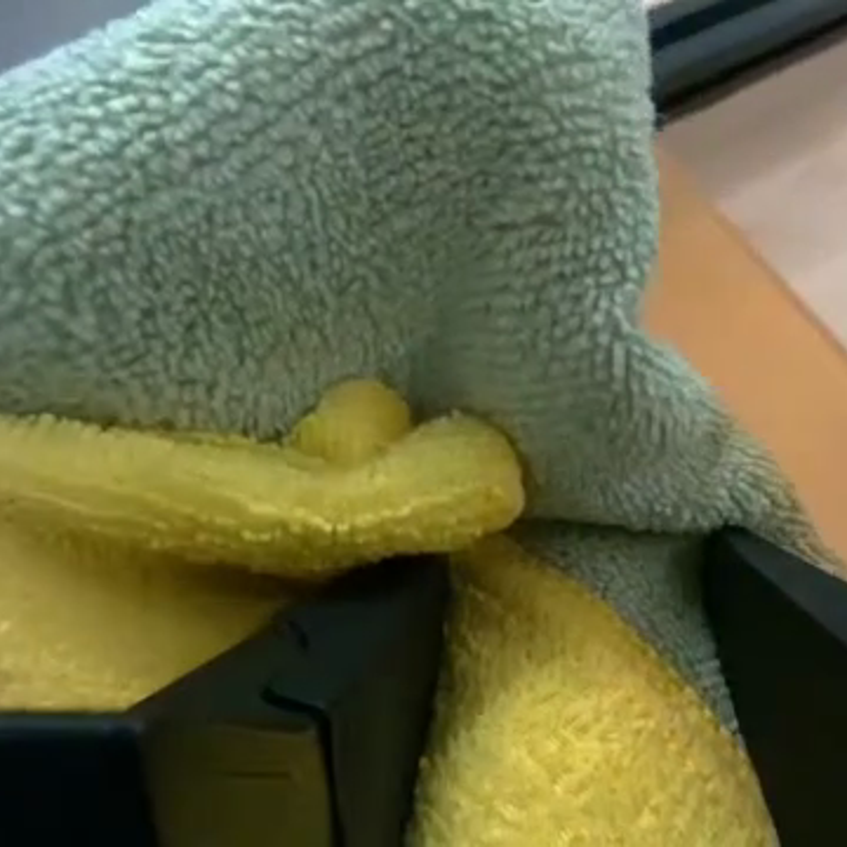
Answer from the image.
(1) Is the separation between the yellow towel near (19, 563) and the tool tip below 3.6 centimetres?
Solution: no
